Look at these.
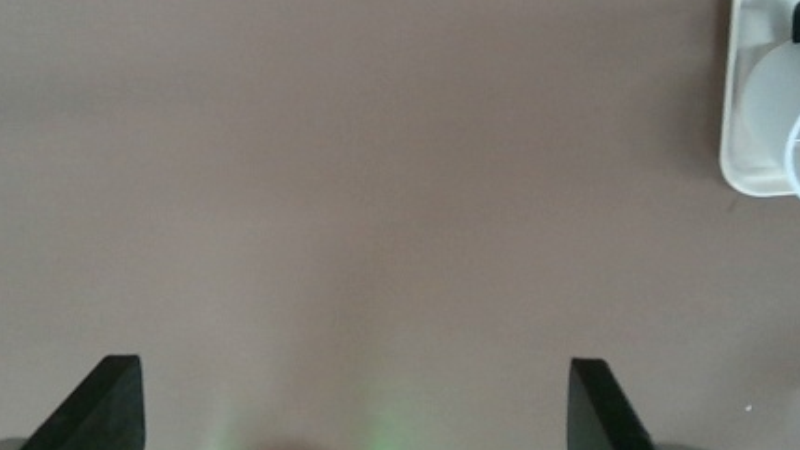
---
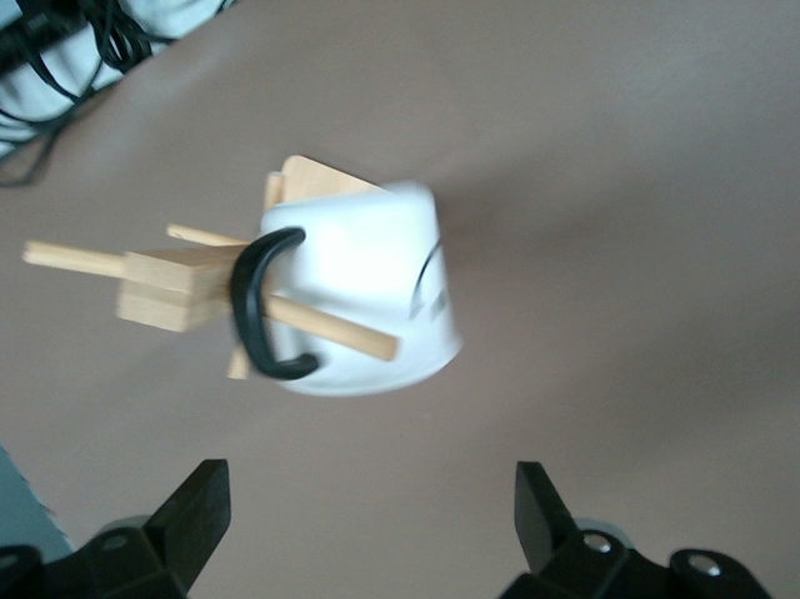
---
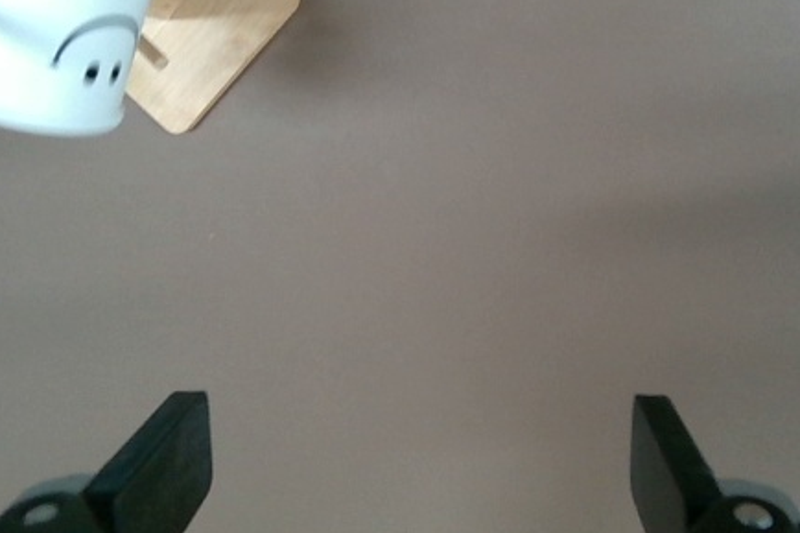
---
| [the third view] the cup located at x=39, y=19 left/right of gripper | Left |
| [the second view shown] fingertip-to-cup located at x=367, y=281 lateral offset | 0.6 cm left |
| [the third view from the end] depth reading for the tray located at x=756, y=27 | 48.5 cm |
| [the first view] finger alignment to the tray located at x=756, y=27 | 25.0 cm right, 10.0 cm up |
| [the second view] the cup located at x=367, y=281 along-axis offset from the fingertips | 6.2 cm |
